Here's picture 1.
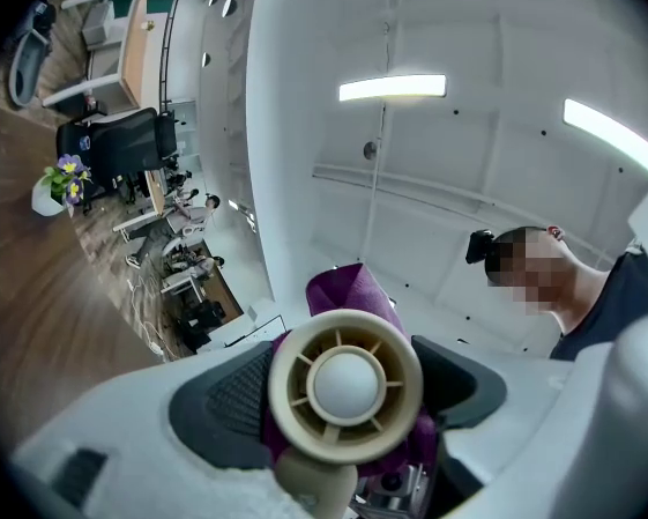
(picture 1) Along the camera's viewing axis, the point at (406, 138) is 1.95 m out.
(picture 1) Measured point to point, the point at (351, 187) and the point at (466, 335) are 3.02 m apart.
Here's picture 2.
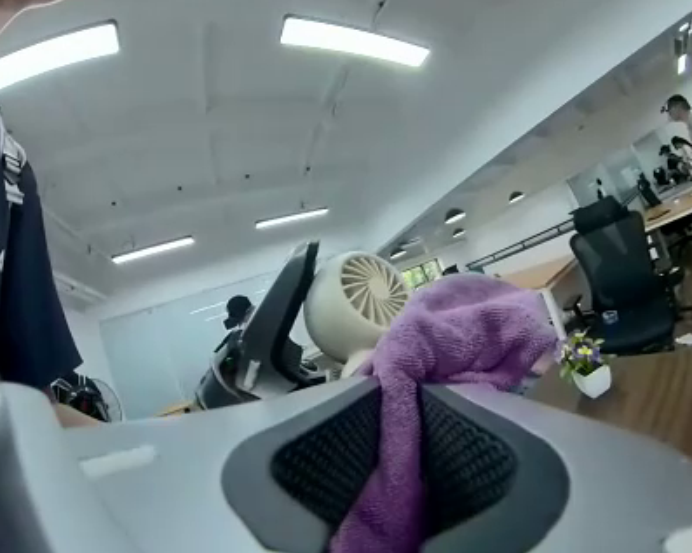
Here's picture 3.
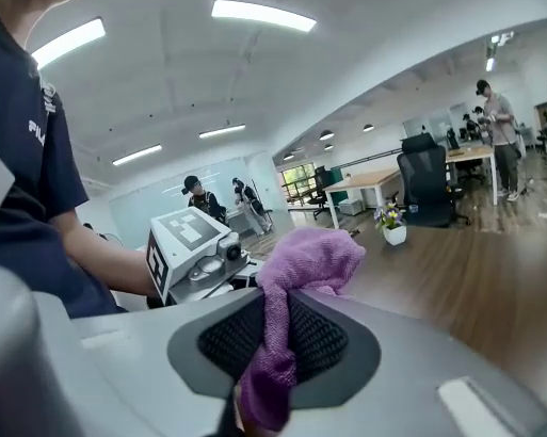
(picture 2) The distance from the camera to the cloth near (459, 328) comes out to 0.11 m.
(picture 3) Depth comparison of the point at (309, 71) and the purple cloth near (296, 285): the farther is the point at (309, 71).
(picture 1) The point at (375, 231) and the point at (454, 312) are 1.81 m apart.
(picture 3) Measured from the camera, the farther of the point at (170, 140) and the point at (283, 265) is the point at (170, 140).
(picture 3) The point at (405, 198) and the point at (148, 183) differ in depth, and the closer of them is the point at (405, 198).
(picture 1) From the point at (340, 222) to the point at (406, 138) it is 1.86 m.
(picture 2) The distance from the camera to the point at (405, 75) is 2.89 m.
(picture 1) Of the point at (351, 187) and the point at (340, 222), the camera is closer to the point at (351, 187).
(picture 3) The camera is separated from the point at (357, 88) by 2.09 m.
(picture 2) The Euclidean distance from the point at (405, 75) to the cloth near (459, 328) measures 3.93 m.
